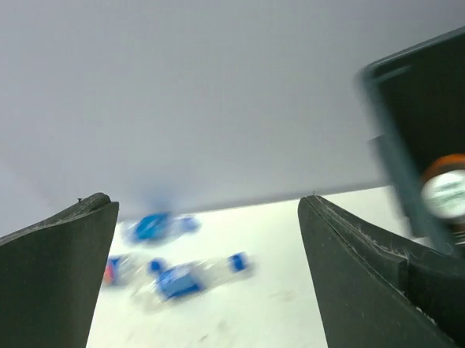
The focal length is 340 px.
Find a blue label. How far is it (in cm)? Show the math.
Location: (177, 283)
Opposite edges: (158, 287), (195, 276)
Size in the image = √((195 - 158)² + (287 - 276)²) = 39 px
Real size ≈ 7.3 cm
Distance from the camera = focal length × real size / size in the image = 340 × 7.3 / 39 = 63.6 cm
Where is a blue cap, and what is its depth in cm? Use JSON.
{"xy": [237, 259], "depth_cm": 61.7}
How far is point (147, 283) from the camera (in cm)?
72.6
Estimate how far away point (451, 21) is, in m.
0.423
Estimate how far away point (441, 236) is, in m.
0.195
